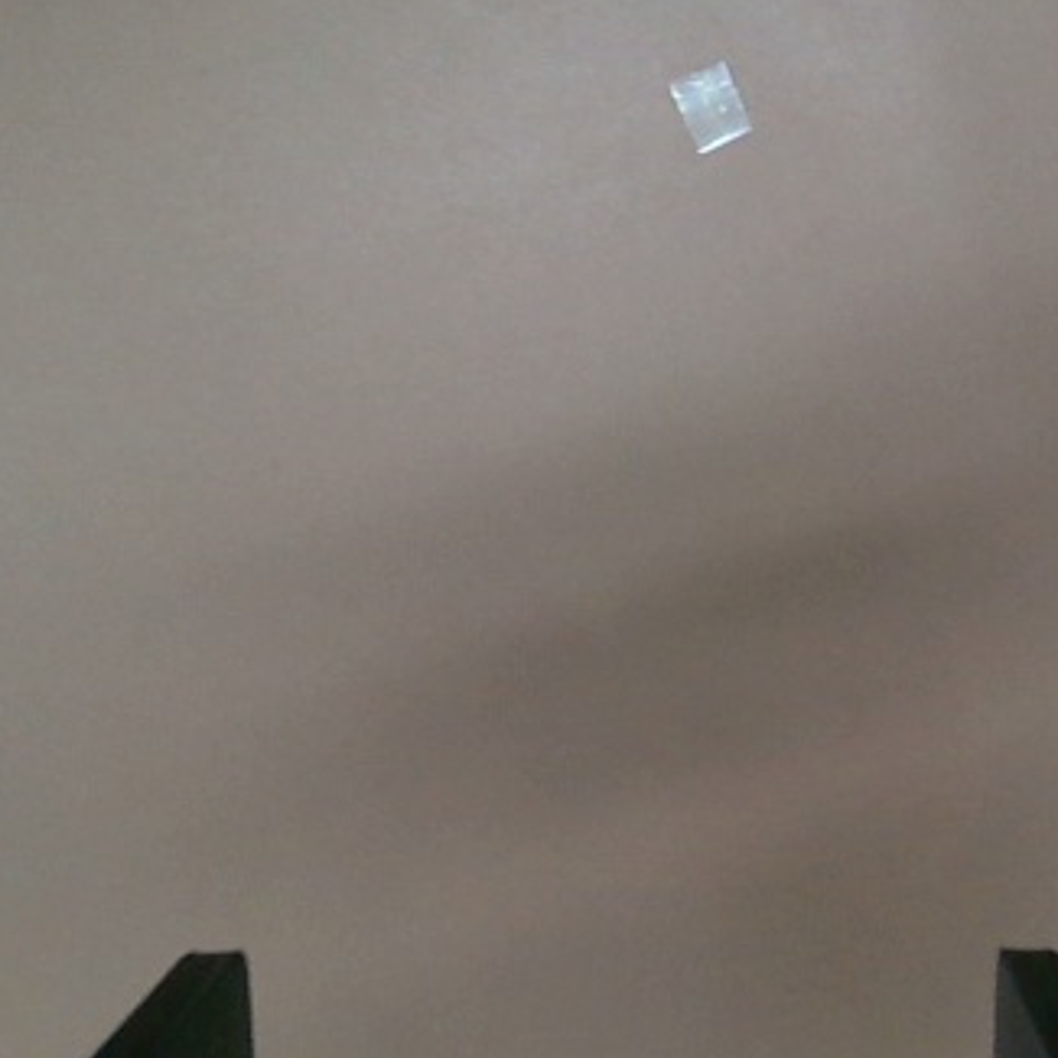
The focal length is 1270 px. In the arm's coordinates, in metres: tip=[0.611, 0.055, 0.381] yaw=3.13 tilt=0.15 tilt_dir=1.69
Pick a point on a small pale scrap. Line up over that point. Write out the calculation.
Small pale scrap: at (708, 96)
Spot straight below the gripper: (663, 437)
Gap right in the image ≈ 0.022 m
Gap up in the image ≈ 0.140 m
Image right, in the arm's axes = (cos(yaw), sin(yaw)) = (cos(3.13), sin(3.13)) = (-1.000, 0.012)
Image up, in the arm's axes = (-sin(yaw), cos(yaw)) = (-0.012, -1.000)
Move = gap right × image right + gap up × image up = 0.022 × (-1.000, 0.012) + 0.140 × (-0.012, -1.000) = (-0.024, -0.140) m
Goal = tip + move = (0.611, 0.055) + (-0.024, -0.140) = (0.587, -0.085) m
Length of the move = √((-0.024)² + (-0.140)²) = 0.142 m
Lined up to begin with (within 0.02 m)? 0.142 ≥ 0.02, so no
